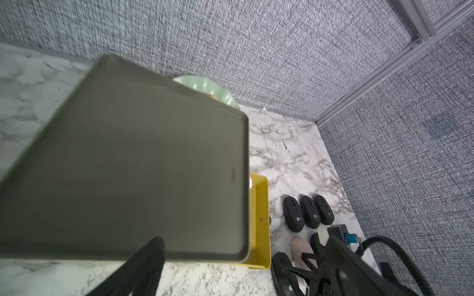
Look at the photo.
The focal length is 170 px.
So is the smooth grey lid seen at (132, 170) left of the fingers, or right of them?

With the gripper as reference, the smooth grey lid seen at (132, 170) sits to the left.

